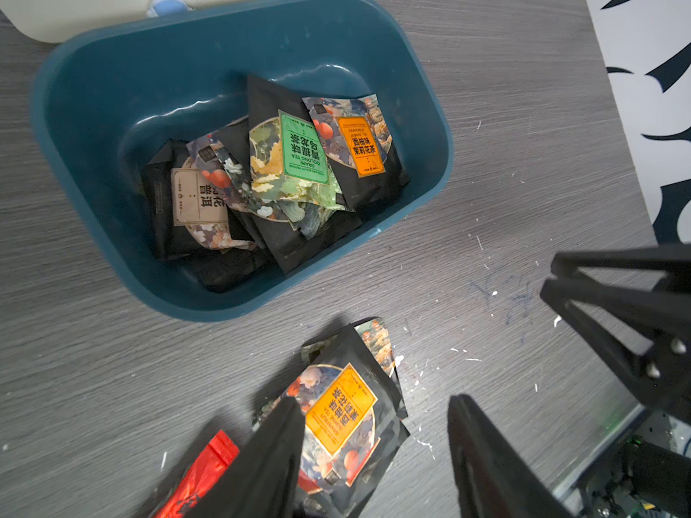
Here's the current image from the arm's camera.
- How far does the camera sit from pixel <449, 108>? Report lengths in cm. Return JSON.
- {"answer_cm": 32.7}
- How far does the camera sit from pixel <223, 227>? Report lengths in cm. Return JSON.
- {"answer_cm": 21.2}
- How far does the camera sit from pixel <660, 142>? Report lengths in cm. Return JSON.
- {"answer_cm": 46.2}
